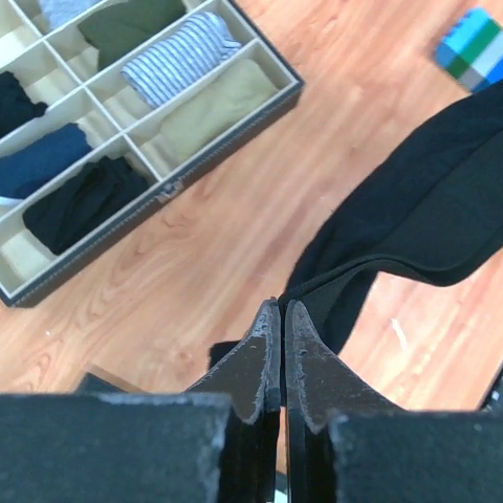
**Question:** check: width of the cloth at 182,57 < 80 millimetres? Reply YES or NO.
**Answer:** YES

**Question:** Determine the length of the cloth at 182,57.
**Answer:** 105 millimetres

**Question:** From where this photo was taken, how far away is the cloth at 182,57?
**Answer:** 420 millimetres

